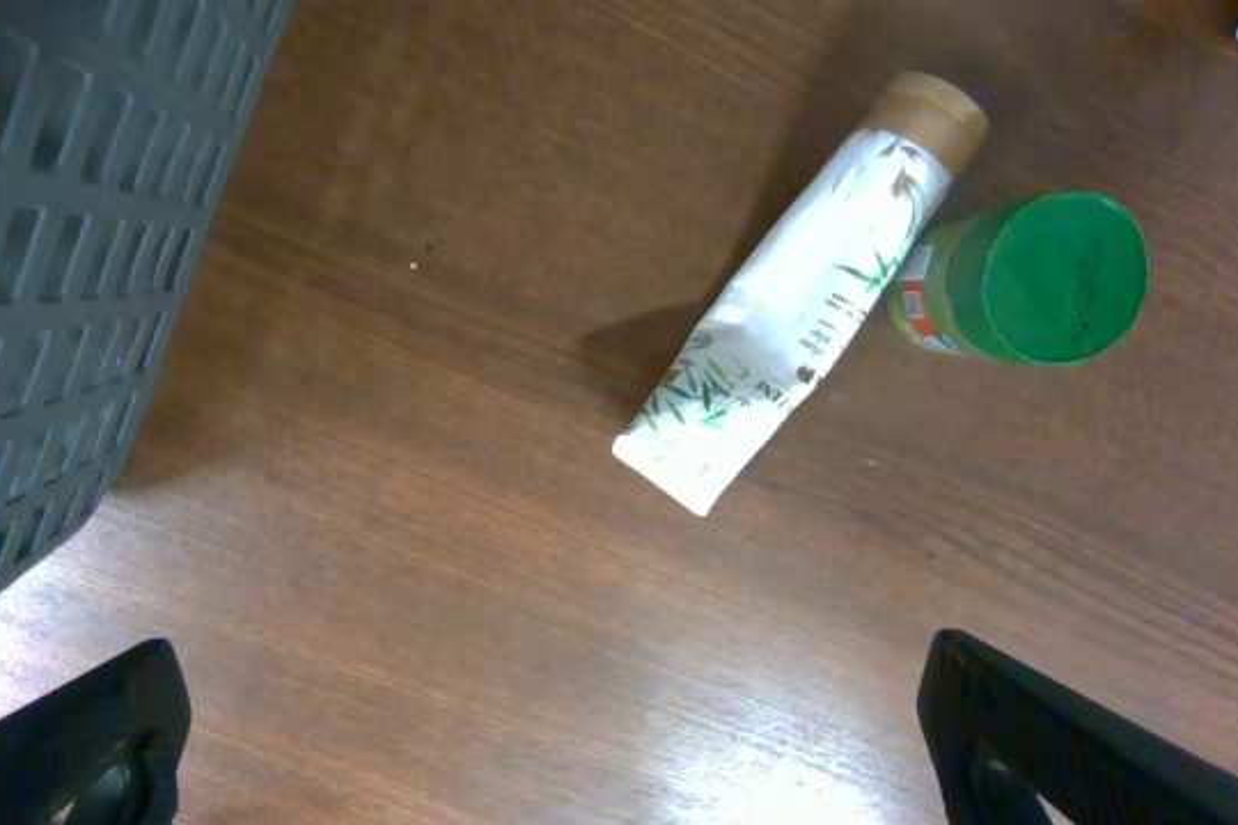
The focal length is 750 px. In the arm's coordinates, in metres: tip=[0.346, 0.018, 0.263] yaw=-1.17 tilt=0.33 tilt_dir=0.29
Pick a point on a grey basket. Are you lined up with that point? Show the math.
Grey basket: pixel (35, 122)
Going straight down, the gripper lands at: (536, 412)
Offset right in the picture ≈ -0.123 m
Offset up in the picture ≈ 0.092 m
Picture right, in the arm's axes = (cos(yaw), sin(yaw)) = (cos(-1.17), sin(-1.17)) = (0.390, -0.921)
Picture up, in the arm's axes = (-sin(yaw), cos(yaw)) = (0.921, 0.390)
Move = offset right × picture right + offset up × picture up = -0.123 × (0.390, -0.921) + 0.092 × (0.921, 0.390) = (0.037, 0.149) m
Target = tip + move = (0.346, 0.018) + (0.037, 0.149) = (0.383, 0.167) m
Distance to move = √(0.037² + 0.149²) = 0.154 m
Lined up (within 0.02 m)? 0.154 ≥ 0.02, so no
